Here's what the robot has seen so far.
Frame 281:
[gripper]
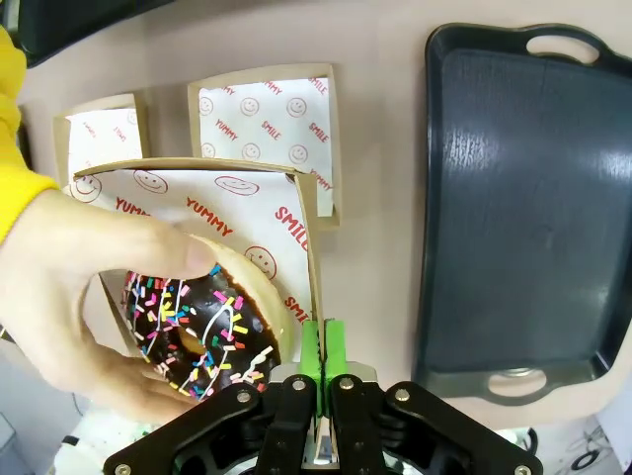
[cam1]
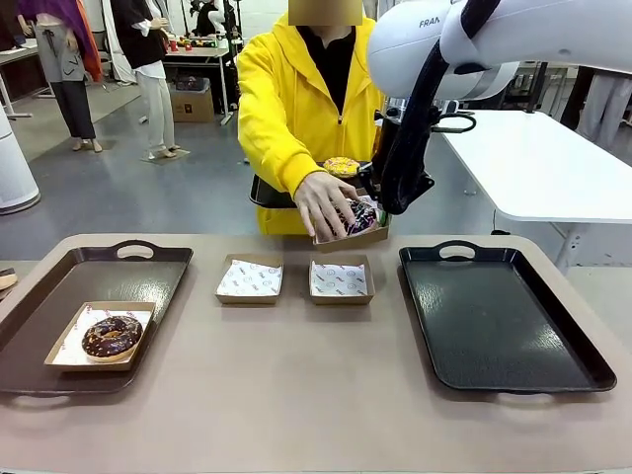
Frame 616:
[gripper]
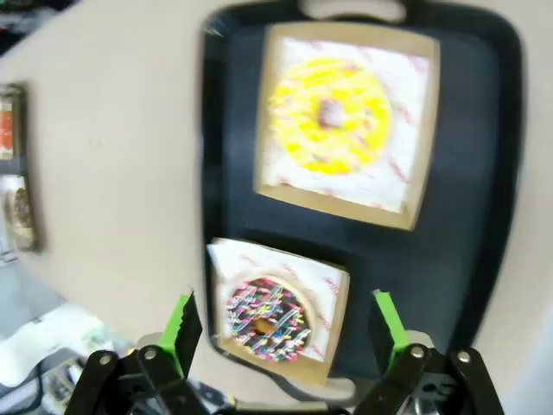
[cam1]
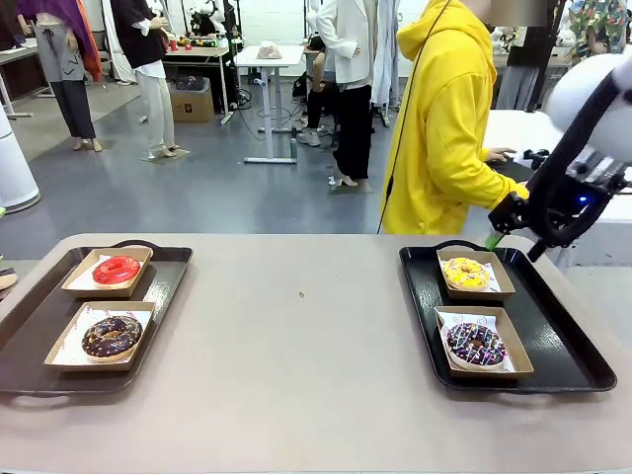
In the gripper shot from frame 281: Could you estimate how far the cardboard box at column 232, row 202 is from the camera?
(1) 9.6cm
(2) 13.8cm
2
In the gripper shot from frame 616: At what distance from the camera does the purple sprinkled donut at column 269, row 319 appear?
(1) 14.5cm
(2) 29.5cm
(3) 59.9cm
2
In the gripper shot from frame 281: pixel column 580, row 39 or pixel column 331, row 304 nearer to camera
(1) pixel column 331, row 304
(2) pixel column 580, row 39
2
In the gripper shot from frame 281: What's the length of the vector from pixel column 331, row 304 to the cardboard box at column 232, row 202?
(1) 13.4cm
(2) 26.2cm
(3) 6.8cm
2
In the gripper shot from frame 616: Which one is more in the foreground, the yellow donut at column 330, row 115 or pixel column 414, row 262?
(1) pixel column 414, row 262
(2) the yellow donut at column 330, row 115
2
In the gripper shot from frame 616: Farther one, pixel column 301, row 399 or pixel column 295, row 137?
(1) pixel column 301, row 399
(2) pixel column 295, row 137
1
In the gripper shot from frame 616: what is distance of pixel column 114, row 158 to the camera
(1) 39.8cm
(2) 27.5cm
1
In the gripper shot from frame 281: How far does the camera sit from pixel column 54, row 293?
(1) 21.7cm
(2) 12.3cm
2
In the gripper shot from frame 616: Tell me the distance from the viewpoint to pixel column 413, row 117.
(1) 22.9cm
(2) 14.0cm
1
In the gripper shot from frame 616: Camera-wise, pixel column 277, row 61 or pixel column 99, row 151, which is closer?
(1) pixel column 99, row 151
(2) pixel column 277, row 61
2
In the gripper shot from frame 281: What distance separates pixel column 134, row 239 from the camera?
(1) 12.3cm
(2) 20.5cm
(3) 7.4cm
1
